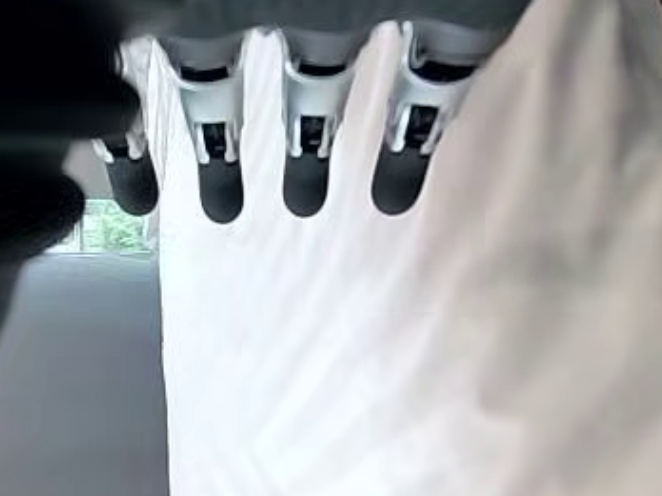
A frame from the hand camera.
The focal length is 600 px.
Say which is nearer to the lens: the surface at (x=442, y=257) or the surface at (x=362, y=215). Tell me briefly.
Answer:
Should be the surface at (x=442, y=257).
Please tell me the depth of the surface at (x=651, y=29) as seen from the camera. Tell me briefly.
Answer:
Roughly 331 mm.
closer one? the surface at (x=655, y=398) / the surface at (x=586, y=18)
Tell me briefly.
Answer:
Going with the surface at (x=655, y=398).
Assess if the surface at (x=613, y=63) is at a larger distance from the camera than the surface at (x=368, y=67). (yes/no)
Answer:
No.
